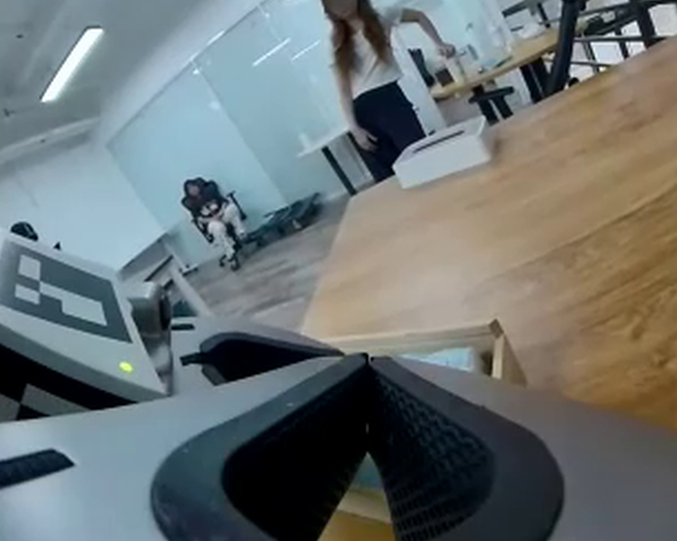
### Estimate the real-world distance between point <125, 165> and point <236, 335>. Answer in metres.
around 5.080 metres

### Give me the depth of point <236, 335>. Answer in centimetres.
around 20.4 centimetres

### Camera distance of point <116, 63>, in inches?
around 128.0 inches

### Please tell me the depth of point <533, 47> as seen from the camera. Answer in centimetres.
around 125.3 centimetres

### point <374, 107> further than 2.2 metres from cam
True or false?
false

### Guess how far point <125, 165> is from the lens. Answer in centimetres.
around 412.5 centimetres

